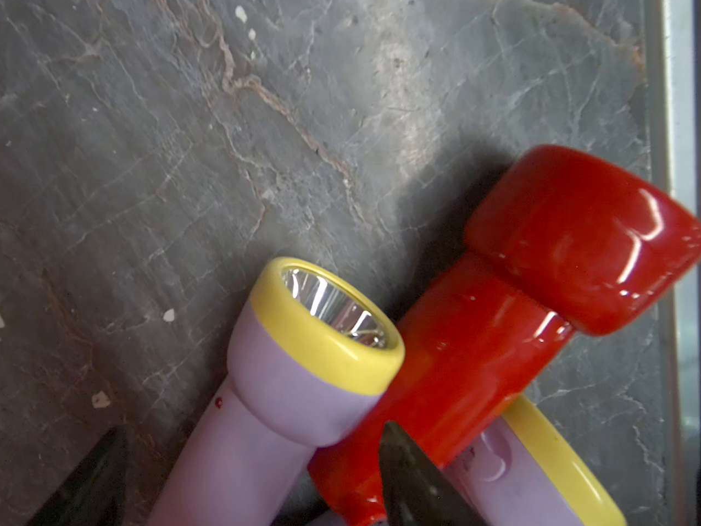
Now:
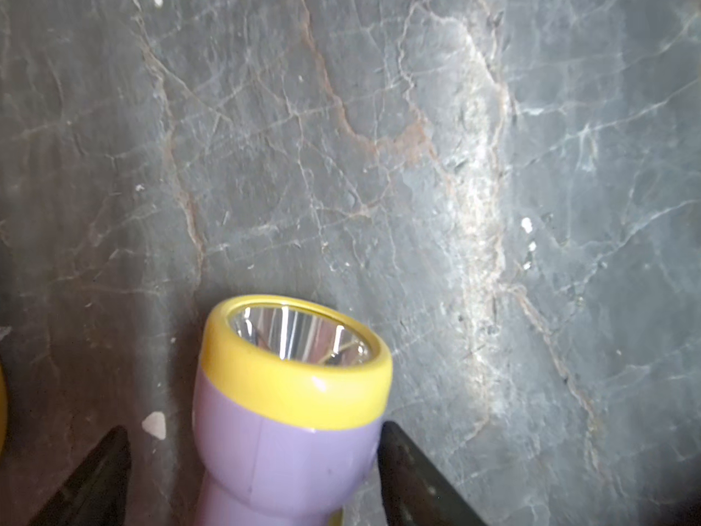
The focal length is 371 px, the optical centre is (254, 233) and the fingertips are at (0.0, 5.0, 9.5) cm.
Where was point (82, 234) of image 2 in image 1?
out of view
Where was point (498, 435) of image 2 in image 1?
[276, 219]
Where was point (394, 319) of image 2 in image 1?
[156, 147]
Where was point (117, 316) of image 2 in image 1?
out of view
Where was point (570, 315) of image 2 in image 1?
[304, 90]
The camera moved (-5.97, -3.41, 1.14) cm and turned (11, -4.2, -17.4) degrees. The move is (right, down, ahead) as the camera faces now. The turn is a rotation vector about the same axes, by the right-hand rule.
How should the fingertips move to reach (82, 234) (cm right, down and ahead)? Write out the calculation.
In image 1: out of view, so can't triangulate
Depth ≈ 12.0 cm
Right of the camera = (x - centre x) · depth / focal length = (82 - 254) · 12.0 / 371 = -5.6 cm
Down from the camera = (y - centre y) · depth / focal length = (234 - 233) · 12.0 / 371 = 0.0 cm
From the fingertips = (right, down, depth) - fingertips = (-5.6, 0.0, 12.0) - (0.0, 5.0, 9.5) = (-5.6, -5.0, 2.5) cm
Between the fingers? no
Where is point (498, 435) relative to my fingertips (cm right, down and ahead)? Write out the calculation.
In image 1: (276, 219)
Lens distortion: small
Corrected for the turn = (276, 219) rotated by (-11, 4.2, 17.4) degrees = (296, 301)
Parallax in x = 296 - 498 = -202 px
Pixels from centre = 296 - 254 = 42 px
Depth = (focal length · move right - pixels from centre · move ahead) / parallax = (371 · (-5.97) - 42 · 1.14) / (-202) = (-2214.87 - 47.88) / (-202) = -2262.75 / (-202) = 11.2 cm
Right of the camera ≈ 7.4 cm
Down from the camera ≈ 5.7 cm
From the fingertips = (right, down, depth) - fingertips = (7.4, 5.7, 11.2) - (0.0, 5.0, 9.5) = (7.4, 0.7, 1.7) cm
Between the fingers? no
